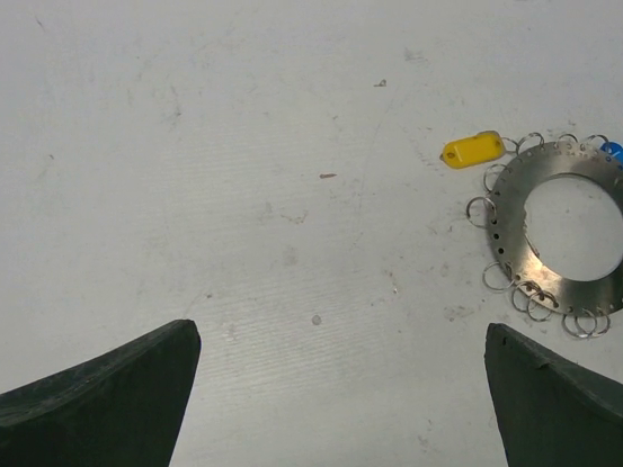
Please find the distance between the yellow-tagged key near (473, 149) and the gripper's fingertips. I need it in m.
About 0.276m

